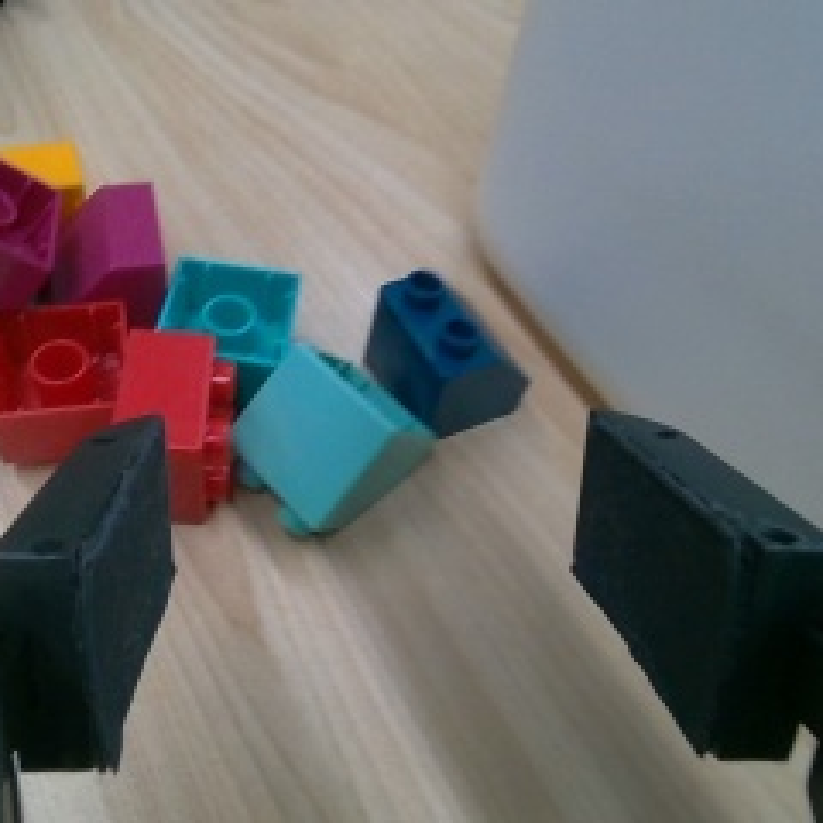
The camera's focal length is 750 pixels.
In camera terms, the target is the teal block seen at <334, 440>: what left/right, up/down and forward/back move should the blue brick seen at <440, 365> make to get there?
2.5cm left, 1.7cm down and 1.1cm back.
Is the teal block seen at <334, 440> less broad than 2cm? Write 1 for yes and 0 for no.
0
